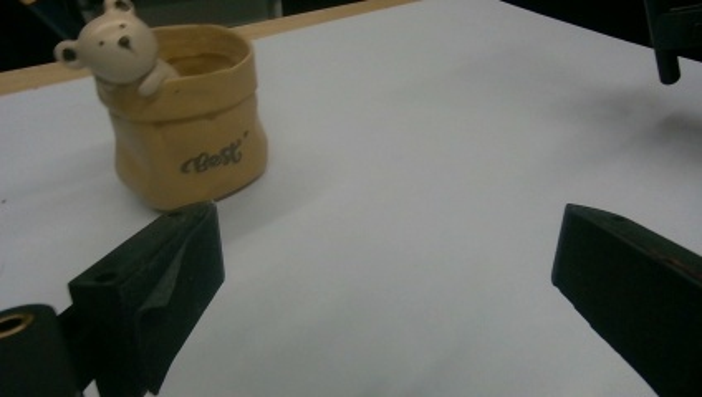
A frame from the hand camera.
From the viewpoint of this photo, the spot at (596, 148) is 28.2cm away.
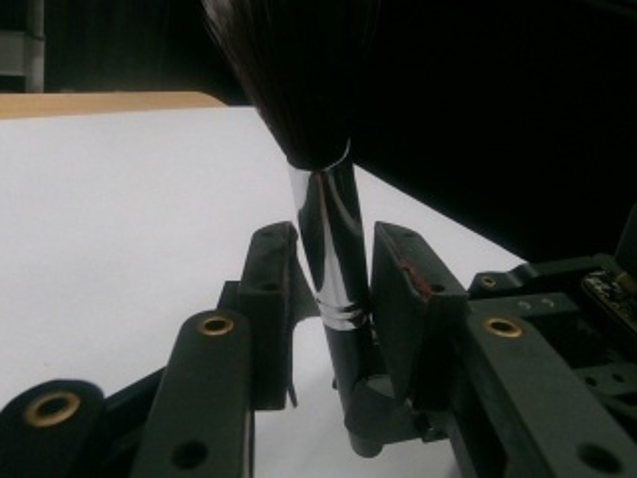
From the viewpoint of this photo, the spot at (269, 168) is 46.4cm away.
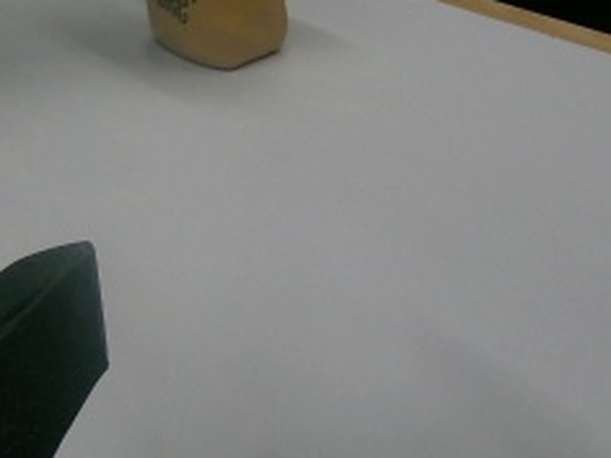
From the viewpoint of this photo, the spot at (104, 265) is 20.0cm away.
